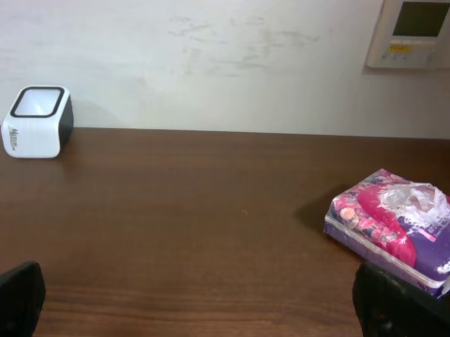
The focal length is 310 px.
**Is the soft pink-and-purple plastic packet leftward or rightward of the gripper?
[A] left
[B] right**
[B]

